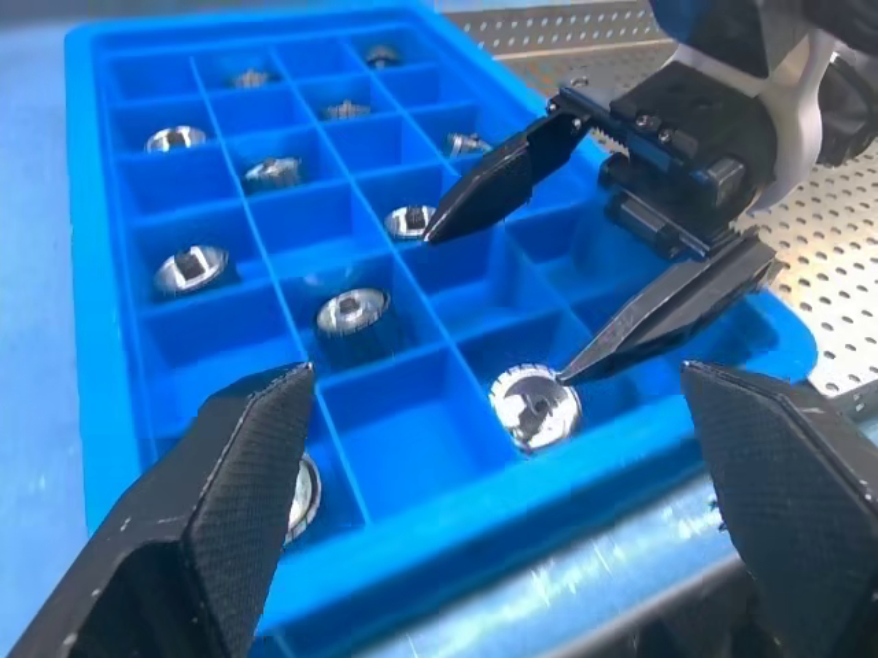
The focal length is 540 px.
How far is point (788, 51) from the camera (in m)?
0.15
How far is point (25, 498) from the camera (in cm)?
20.0
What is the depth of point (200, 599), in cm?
6.1
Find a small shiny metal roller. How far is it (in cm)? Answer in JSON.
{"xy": [181, 136], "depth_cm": 30.4}
